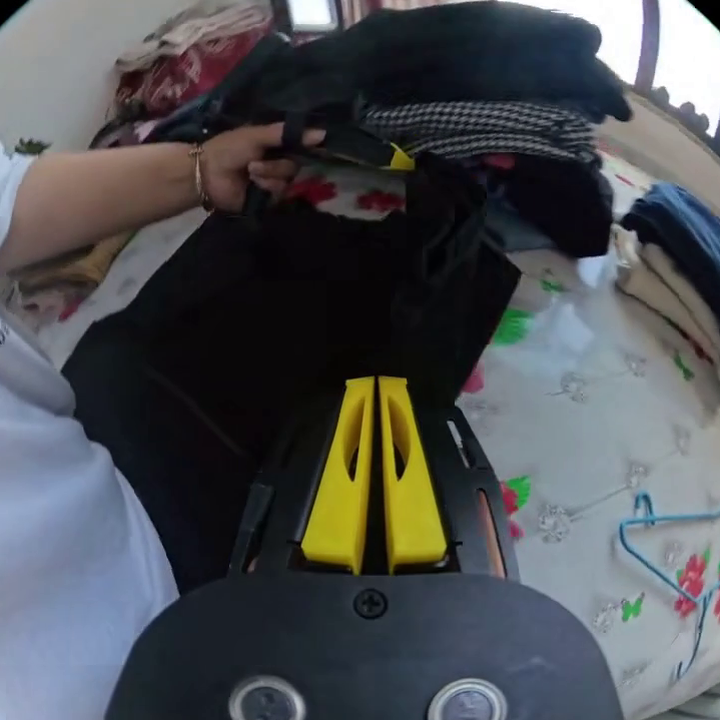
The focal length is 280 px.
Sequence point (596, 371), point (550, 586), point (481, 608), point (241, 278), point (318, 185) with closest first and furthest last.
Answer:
1. point (481, 608)
2. point (550, 586)
3. point (596, 371)
4. point (241, 278)
5. point (318, 185)

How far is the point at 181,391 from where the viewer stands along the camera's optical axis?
1.038ft

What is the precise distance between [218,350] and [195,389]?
0.06m

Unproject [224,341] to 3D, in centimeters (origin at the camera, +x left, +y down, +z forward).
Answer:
(18.0, -2.6, 35.2)

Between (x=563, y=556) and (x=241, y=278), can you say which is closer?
(x=563, y=556)

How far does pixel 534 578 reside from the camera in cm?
19.2

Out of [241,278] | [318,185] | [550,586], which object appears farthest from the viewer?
[318,185]

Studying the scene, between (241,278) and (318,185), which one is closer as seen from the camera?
(241,278)

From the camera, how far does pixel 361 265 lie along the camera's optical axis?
40.4 centimetres

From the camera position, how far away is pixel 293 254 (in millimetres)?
430

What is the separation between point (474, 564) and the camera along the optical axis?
0.166 ft

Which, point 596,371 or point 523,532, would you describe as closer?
point 523,532

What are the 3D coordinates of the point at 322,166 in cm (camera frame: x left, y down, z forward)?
(9.2, -50.3, 63.9)

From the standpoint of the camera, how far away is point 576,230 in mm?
385

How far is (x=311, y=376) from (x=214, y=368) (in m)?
0.13

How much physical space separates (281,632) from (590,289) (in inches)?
22.33

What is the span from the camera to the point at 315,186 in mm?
578

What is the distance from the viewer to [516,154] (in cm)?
34.9

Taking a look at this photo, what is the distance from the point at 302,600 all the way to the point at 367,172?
749 mm

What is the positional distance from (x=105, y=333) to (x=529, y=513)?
0.67m

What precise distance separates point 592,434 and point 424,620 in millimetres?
350

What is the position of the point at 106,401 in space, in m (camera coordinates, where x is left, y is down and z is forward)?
(0.368, 0.051, 0.306)

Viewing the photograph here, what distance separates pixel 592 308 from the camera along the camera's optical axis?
0.36m
